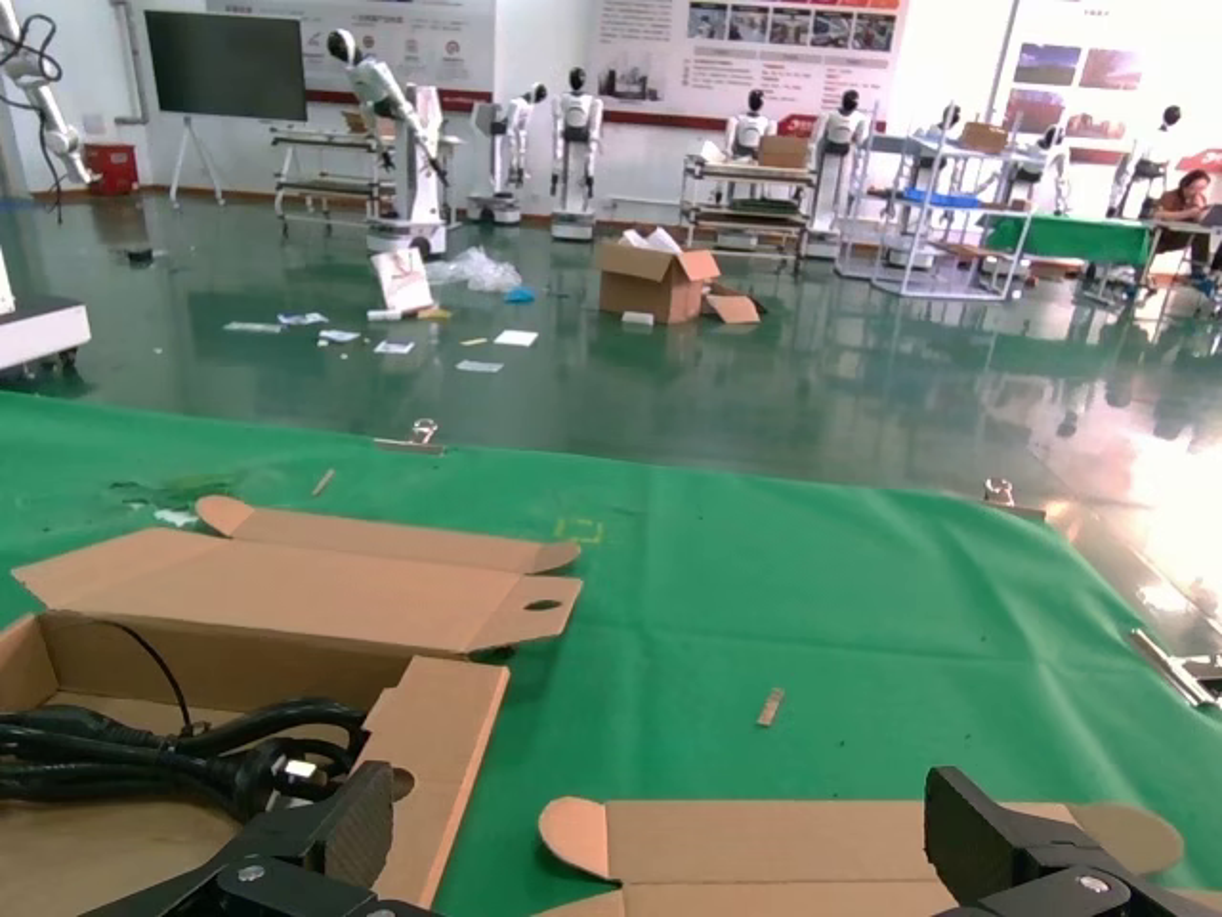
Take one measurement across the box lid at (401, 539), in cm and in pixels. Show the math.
True span ~ 29.3 cm
Edge pixels: (197, 513), (569, 562)
Span in the image = sqrt((569 - 197)**2 + (562 - 513)**2) = 375 px
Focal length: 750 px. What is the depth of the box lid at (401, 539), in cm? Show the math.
Depth = focal length * true span / span in the image = 750 * 29.3 / 375 = 58.6 cm
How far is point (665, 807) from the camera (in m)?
0.375
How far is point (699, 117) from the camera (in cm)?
562.9
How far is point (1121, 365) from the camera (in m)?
4.029
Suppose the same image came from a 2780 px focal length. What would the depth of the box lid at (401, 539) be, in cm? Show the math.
Depth = focal length * true span / span in the image = 2780 * 29.3 / 375 = 217.2 cm
